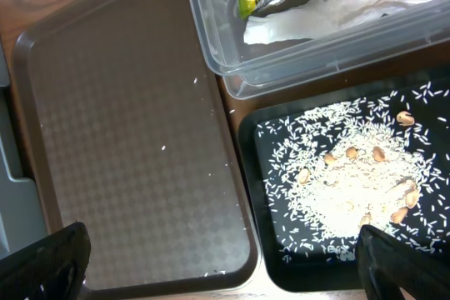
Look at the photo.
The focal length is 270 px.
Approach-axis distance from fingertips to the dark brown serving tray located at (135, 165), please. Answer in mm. ~244 mm
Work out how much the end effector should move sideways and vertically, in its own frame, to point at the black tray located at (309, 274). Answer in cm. right by 10 cm, then down by 18 cm
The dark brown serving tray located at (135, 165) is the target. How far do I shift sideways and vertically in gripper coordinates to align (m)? left by 0.11 m, then down by 0.10 m
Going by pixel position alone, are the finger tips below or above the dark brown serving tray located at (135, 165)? below
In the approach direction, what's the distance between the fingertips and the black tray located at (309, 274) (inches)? ~5 in
